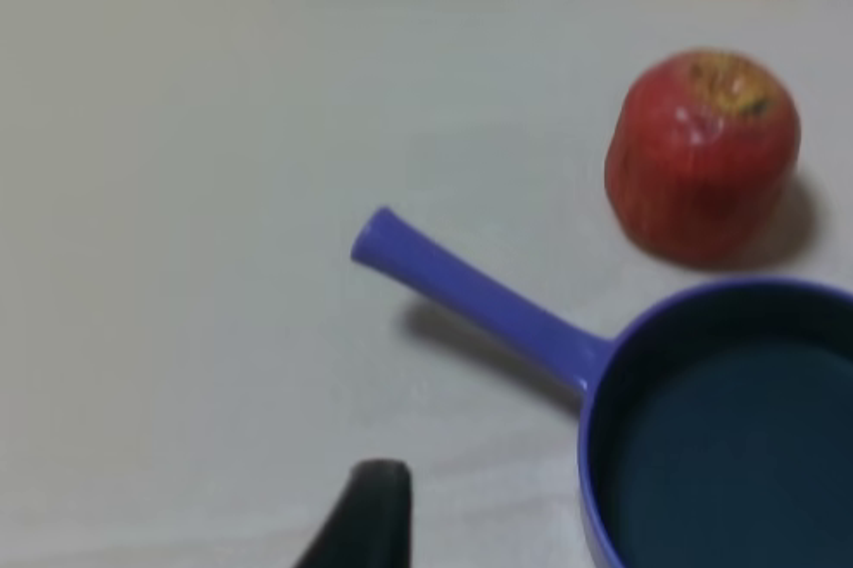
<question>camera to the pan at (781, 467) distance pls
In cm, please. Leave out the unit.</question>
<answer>37.1</answer>
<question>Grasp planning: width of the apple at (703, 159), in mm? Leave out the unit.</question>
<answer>66</answer>
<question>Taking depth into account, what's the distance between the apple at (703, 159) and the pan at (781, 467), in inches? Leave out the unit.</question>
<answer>4.4</answer>
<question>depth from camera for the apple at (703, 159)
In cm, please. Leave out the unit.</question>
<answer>38.3</answer>
